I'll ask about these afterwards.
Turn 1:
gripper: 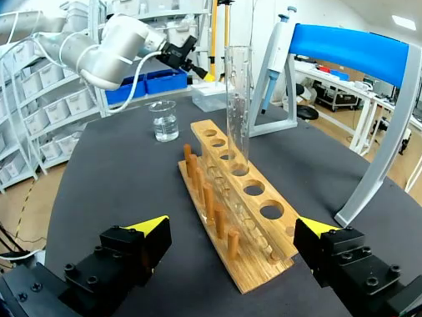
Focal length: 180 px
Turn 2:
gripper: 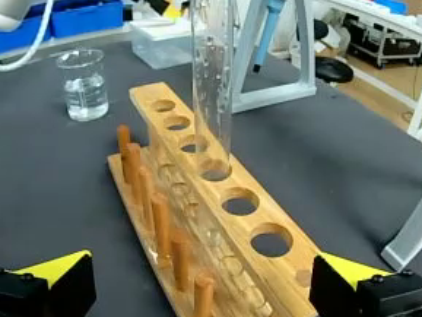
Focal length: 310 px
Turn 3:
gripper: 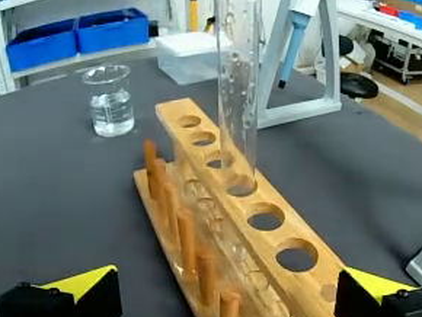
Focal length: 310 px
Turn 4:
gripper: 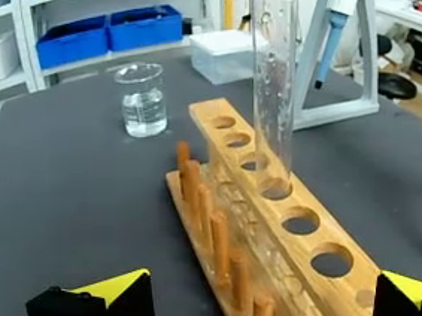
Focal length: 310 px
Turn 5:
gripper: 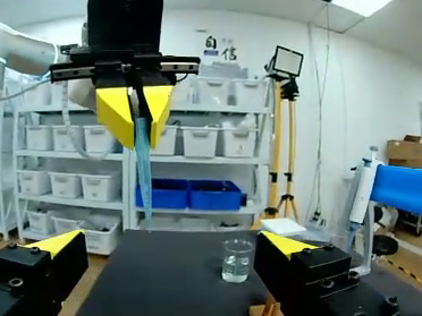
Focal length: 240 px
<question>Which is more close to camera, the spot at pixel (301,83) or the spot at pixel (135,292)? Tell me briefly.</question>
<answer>The spot at pixel (135,292), by the look of it.</answer>
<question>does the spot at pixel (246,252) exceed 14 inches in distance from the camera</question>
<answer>yep</answer>
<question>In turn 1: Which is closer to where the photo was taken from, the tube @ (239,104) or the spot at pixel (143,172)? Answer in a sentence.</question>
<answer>The tube @ (239,104) is in front.</answer>
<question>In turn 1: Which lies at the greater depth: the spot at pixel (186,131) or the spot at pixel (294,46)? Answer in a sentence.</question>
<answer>The more distant is the spot at pixel (186,131).</answer>
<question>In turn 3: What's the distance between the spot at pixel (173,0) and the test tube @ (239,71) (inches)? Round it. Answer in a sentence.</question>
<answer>The distance is about 88 inches.</answer>
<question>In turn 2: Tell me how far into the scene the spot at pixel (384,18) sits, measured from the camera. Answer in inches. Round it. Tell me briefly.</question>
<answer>Maybe 59 inches.</answer>
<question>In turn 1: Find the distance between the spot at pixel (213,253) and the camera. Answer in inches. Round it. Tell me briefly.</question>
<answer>Looks like 8 inches.</answer>
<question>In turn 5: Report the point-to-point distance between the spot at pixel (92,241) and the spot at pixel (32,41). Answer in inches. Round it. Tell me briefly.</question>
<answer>68 inches</answer>
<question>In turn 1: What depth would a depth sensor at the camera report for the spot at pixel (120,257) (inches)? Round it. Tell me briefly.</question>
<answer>About 2 inches from the camera.</answer>
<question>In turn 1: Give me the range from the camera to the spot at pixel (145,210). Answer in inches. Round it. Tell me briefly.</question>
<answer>10 inches, roughly.</answer>
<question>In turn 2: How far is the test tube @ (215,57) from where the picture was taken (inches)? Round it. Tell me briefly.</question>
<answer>Estimated at 5 inches.</answer>
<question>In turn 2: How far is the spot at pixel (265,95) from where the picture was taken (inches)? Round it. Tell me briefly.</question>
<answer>Roughly 17 inches from the viewpoint.</answer>
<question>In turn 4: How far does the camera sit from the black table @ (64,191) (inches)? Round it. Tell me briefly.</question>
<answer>Roughly 13 inches from the viewpoint.</answer>
